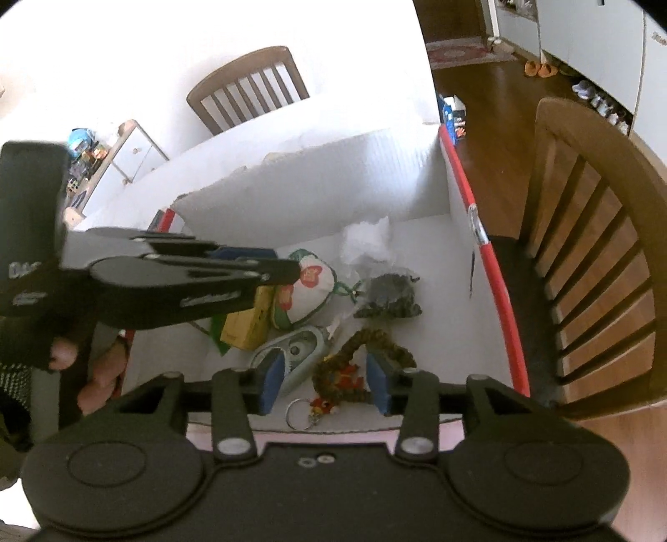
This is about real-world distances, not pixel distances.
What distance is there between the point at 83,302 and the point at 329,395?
0.18 meters

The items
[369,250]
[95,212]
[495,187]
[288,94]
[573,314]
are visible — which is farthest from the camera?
[495,187]

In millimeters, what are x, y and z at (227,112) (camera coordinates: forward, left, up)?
(1100, 410, 714)

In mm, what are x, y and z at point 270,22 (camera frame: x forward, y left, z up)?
(833, 208, 975)

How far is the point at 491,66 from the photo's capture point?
1.67 metres

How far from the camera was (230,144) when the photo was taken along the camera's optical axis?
0.55m

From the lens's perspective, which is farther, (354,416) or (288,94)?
(288,94)

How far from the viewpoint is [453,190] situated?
0.22 m

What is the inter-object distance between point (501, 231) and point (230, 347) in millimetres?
1125

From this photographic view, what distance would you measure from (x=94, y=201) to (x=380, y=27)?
4.057 ft

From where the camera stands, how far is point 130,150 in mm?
1042

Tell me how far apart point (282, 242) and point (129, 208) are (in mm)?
506

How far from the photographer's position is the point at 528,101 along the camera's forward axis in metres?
1.38

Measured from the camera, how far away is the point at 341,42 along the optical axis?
3.059ft

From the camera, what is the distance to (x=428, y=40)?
1.98 metres

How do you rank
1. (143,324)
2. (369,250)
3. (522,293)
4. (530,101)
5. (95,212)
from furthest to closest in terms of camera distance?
(530,101) → (95,212) → (522,293) → (369,250) → (143,324)

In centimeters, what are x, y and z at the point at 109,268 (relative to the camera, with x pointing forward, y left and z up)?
(11.6, 9.9, 0.7)

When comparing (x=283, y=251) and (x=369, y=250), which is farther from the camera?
(x=283, y=251)

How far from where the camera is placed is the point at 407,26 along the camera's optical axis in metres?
0.87

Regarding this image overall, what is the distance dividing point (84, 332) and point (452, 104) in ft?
5.23

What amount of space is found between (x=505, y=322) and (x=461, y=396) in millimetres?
65

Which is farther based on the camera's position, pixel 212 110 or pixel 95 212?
pixel 212 110

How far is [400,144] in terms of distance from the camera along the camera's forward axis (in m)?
0.23
